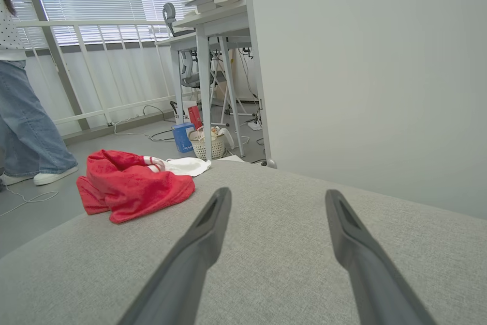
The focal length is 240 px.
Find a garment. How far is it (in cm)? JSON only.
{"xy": [130, 186], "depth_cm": 34.4}
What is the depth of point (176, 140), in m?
1.62
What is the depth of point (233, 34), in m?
1.12
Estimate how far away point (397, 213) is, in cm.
29.9
